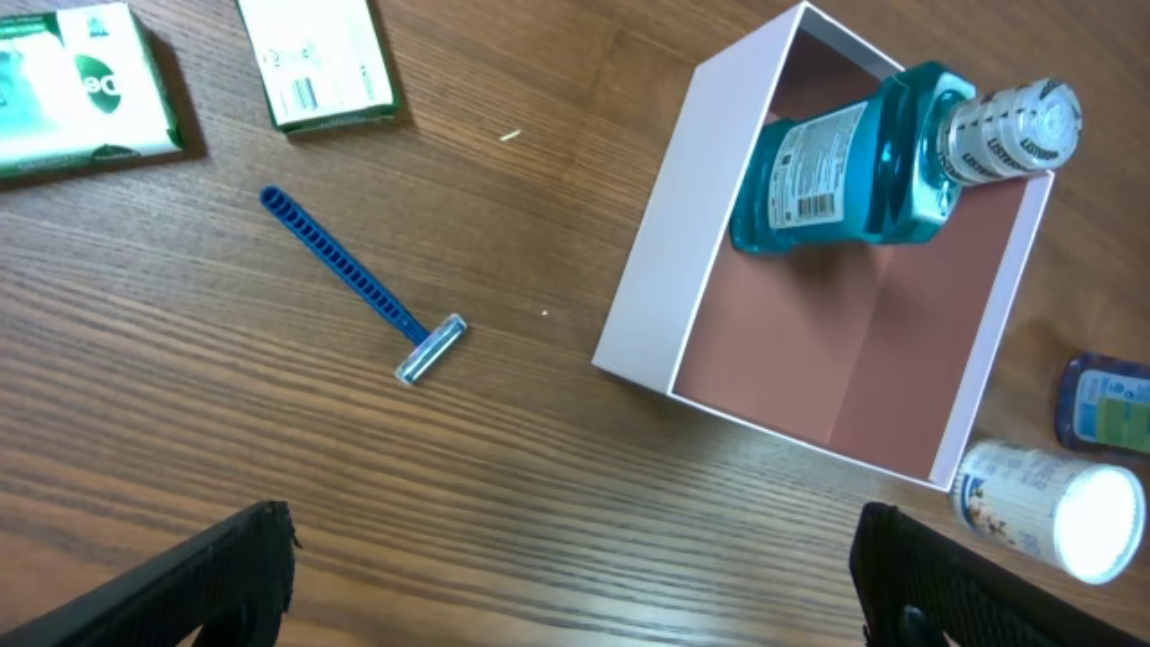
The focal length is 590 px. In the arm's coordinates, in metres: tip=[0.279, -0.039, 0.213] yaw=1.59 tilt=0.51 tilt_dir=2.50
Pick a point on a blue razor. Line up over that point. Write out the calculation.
Blue razor: pixel (433, 342)
Spot straight below the gripper: (436, 362)
Offset right in the image ≈ -0.002 m
Offset up in the image ≈ 0.012 m
Image right, in the arm's axes = (cos(yaw), sin(yaw)) = (cos(1.59), sin(1.59)) = (-0.019, 1.000)
Image up, in the arm's axes = (-sin(yaw), cos(yaw)) = (-1.000, -0.019)
Move = offset right × image right + offset up × image up = -0.002 × (-0.019, 1.000) + 0.012 × (-1.000, -0.019) = (-0.012, -0.002) m
Target = tip + move = (0.279, -0.039) + (-0.012, -0.002) = (0.267, -0.041) m
Length of the move = √((-0.012)² + (-0.002)²) = 0.012 m
Lined up before the move (within 0.02 m)? 0.012 < 0.02, so yes
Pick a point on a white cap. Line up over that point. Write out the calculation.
White cap: pixel (1012, 132)
Spot straight below the gripper: (436, 362)
Offset right in the image ≈ 0.184 m
Offset up in the image ≈ 0.096 m
Image right, in the arm's axes = (cos(yaw), sin(yaw)) = (cos(1.59), sin(1.59)) = (-0.019, 1.000)
Image up, in the arm's axes = (-sin(yaw), cos(yaw)) = (-1.000, -0.019)
Move = offset right × image right + offset up × image up = 0.184 × (-0.019, 1.000) + 0.096 × (-1.000, -0.019) = (-0.099, 0.182) m
Target = tip + move = (0.279, -0.039) + (-0.099, 0.182) = (0.180, 0.143) m
Length of the move = √((-0.099)² + 0.182²) = 0.207 m
Lined up before the move (within 0.02 m)? 0.207 ≥ 0.02, so no
